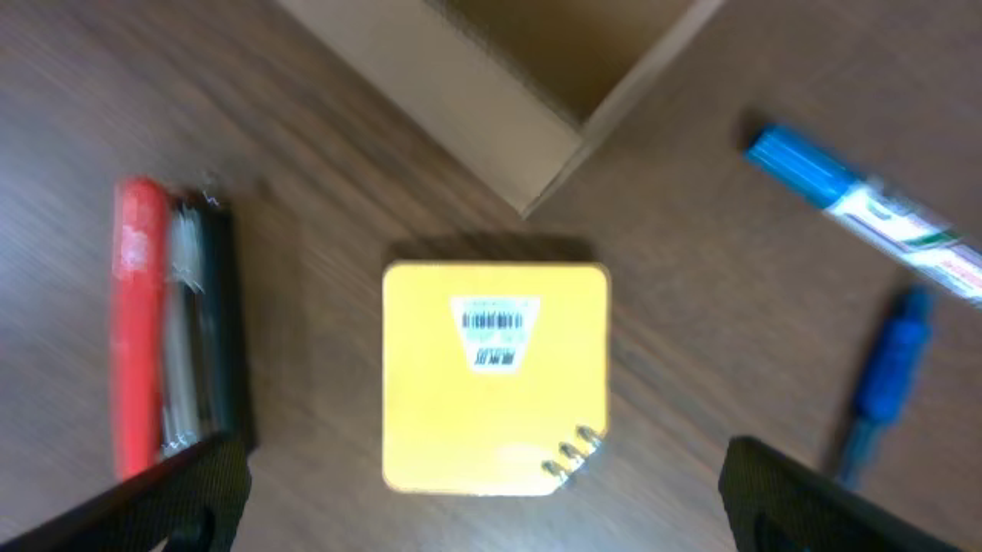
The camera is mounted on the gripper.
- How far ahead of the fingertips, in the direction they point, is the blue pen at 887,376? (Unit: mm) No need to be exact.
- That'd be 83 mm.
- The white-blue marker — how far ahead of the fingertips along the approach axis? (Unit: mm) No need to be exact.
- About 104 mm, forward only.
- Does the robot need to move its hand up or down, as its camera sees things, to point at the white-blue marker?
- Go up to aim at the white-blue marker.
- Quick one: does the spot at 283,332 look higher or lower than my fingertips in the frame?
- In the frame, the spot at 283,332 appears higher than the fingertips.
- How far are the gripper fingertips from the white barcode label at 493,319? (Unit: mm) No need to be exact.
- 82 mm away.
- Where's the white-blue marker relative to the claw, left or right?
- Hmm, right.
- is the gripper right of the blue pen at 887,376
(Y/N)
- N
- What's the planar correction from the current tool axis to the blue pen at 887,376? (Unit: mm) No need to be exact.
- Move the gripper 152 mm to the right and 41 mm down.
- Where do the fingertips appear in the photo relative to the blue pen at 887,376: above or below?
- In the photo, the fingertips are below the blue pen at 887,376.
